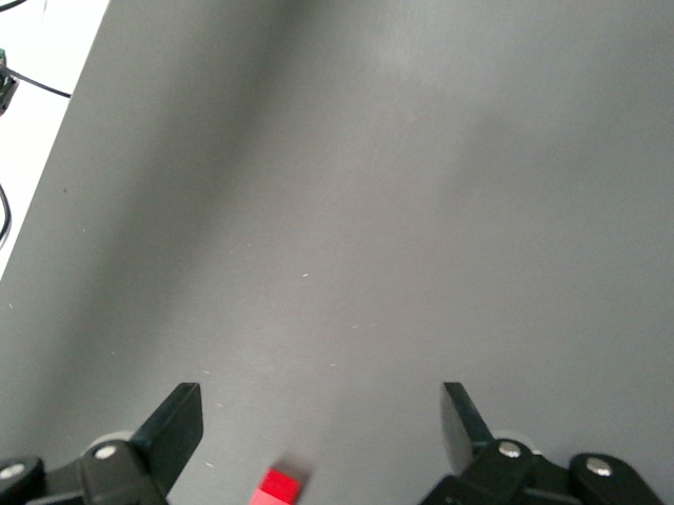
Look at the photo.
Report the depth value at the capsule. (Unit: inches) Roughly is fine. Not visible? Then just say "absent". absent
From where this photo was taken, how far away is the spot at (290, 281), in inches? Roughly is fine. 16
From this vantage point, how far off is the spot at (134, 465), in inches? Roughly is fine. 4
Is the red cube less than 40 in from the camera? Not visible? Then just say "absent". Yes
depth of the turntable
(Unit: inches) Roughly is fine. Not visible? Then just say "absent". absent
